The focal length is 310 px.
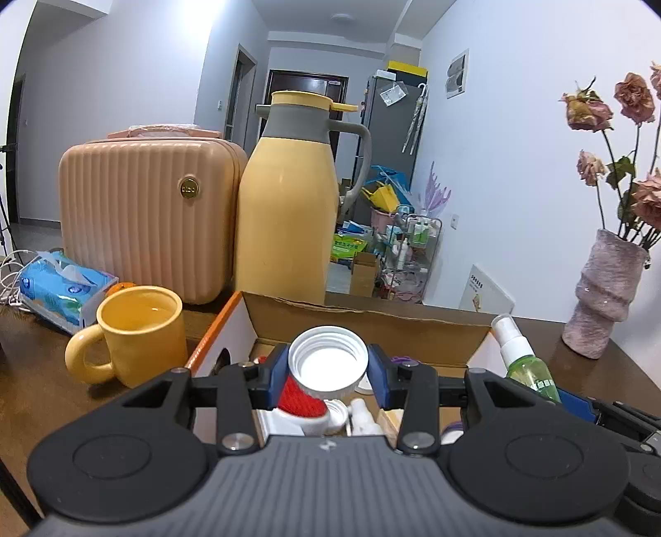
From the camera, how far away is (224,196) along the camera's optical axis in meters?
0.365

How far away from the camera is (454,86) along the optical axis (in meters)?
1.739

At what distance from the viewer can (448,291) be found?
1720 mm

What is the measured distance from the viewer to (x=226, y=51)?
2.311 meters

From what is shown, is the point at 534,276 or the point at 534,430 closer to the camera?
the point at 534,430

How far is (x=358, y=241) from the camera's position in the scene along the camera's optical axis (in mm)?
2688

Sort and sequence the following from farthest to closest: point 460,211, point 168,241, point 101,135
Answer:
1. point 101,135
2. point 460,211
3. point 168,241

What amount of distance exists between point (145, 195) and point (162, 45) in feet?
8.936

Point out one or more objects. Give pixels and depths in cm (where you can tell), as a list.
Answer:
- pink ribbed case [144, 215]: 35.4 cm
- open cardboard box [372, 318]: 36.0 cm
- yellow thermos jug [288, 207]: 36.6 cm
- yellow mug [140, 335]: 23.7 cm
- red cap [299, 399]
- blue tissue pack [61, 289]

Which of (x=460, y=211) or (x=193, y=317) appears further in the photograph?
(x=460, y=211)

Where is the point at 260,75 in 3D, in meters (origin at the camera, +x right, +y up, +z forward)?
(-0.965, 2.785, 3.573)

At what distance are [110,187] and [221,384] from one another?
397mm

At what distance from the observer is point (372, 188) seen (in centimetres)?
266.5

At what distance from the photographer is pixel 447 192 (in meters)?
1.897

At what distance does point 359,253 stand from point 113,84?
2799 millimetres

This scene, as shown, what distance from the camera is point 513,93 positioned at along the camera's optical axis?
1071 millimetres

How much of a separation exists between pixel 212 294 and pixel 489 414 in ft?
1.307

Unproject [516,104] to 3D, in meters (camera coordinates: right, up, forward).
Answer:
(0.853, 0.784, 1.060)
